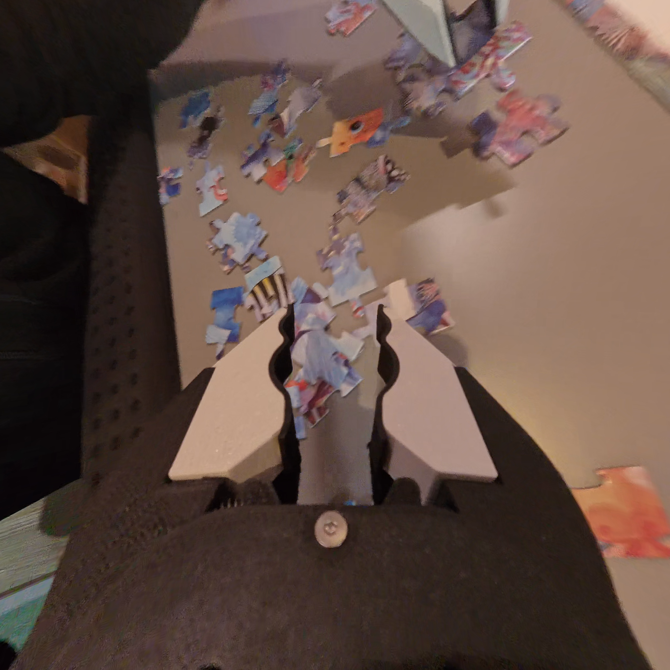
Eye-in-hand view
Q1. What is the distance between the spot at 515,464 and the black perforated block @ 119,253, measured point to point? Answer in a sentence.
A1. The actual distance between the spot at 515,464 and the black perforated block @ 119,253 is close to 34 cm.

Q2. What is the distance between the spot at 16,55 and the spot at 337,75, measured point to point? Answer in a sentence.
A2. The actual distance between the spot at 16,55 and the spot at 337,75 is close to 28 cm.

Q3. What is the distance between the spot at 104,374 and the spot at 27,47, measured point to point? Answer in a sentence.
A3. The actual distance between the spot at 104,374 and the spot at 27,47 is close to 29 cm.

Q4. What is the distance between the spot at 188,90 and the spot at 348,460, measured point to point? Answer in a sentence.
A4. The actual distance between the spot at 188,90 and the spot at 348,460 is close to 44 cm.

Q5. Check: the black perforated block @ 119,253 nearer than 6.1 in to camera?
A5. no

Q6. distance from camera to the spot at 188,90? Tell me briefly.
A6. The spot at 188,90 is at a depth of 33 cm.

